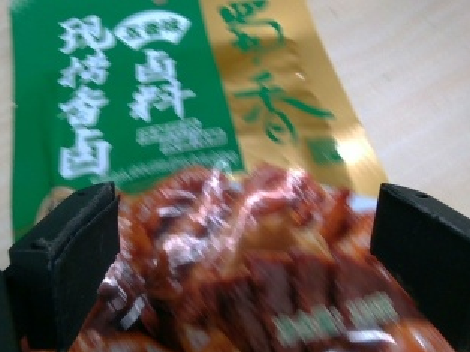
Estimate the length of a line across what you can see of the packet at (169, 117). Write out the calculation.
Actual size ~ 16.8 cm
Opposite edges: (15, 119), (354, 116)
Size in the image = sqrt((354 - 15)**2 + (119 - 116)**2) = 339 px
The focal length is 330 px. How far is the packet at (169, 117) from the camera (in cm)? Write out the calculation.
Depth = focal length * actual size / size in the image = 330 * 16.8 / 339 = 16.4 cm
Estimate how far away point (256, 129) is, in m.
0.15
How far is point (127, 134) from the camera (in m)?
0.15
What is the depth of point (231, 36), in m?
0.17
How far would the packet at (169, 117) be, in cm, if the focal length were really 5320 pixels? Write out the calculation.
Depth = focal length * actual size / size in the image = 5320 * 16.8 / 339 = 263.6 cm
